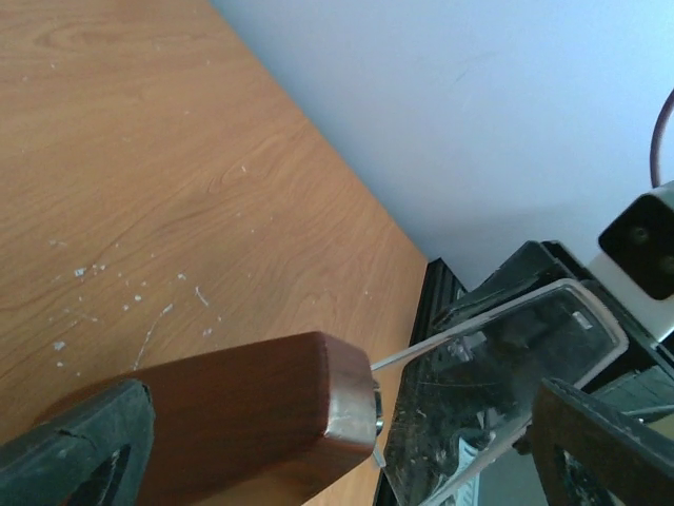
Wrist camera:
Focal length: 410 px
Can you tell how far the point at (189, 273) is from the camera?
36.1 cm

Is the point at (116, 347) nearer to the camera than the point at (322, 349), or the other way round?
the point at (322, 349)

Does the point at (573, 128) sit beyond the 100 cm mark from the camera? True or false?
false

